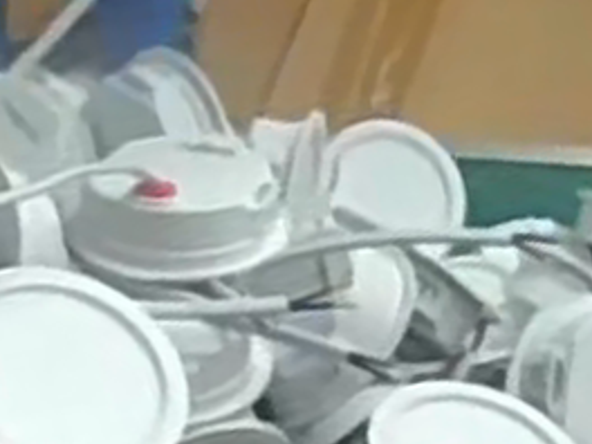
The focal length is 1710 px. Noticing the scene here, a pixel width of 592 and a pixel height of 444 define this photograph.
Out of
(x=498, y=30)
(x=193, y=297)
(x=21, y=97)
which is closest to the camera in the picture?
(x=193, y=297)

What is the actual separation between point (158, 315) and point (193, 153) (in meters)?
0.08

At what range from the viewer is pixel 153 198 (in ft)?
1.77

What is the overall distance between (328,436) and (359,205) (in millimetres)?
219

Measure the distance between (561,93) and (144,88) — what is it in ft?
2.12

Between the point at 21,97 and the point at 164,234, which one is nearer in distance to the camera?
the point at 164,234

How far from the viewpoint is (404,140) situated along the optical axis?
2.643ft

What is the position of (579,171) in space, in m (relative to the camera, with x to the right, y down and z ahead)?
(0.150, -0.026, 0.892)

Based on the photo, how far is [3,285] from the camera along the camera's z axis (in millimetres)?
498

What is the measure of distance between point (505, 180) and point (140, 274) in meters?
0.39

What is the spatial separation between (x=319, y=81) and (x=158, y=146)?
604mm

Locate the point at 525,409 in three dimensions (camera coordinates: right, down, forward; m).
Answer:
(0.077, 0.063, 0.571)

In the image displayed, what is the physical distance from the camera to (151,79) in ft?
2.00

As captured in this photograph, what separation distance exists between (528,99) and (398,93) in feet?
0.31

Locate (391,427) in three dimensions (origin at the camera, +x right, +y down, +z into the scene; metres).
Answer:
(0.030, 0.065, 0.544)

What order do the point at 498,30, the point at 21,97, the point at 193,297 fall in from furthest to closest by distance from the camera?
the point at 498,30, the point at 21,97, the point at 193,297

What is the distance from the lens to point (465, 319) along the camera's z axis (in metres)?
0.60

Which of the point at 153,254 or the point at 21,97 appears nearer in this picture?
the point at 153,254

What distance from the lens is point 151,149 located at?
572 millimetres

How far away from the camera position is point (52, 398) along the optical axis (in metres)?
0.48

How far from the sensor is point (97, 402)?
1.603 feet

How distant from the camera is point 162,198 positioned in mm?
539
